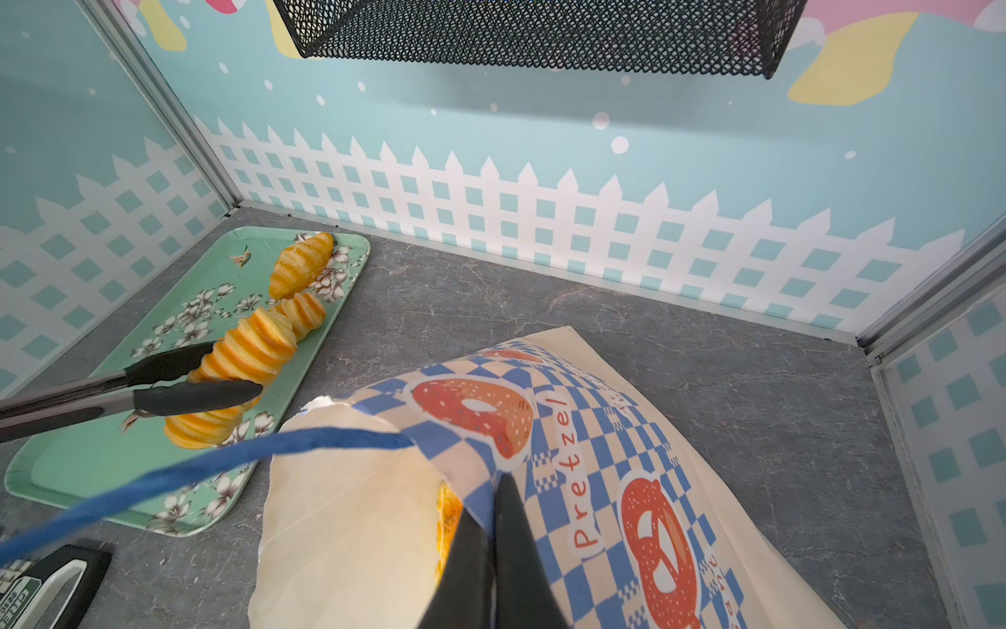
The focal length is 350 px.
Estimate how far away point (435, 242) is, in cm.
66.9
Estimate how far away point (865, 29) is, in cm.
30.0
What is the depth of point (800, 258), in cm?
45.5
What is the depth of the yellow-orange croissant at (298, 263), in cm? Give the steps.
Physical span ≈ 13.5 cm
Edges: (270, 297), (326, 232)
Span in pixels = √((326 − 270)² + (297 − 232)²) = 86 px
Depth = focal length × physical span / span in pixels = 350 × 13.5 / 86 = 54.9 cm
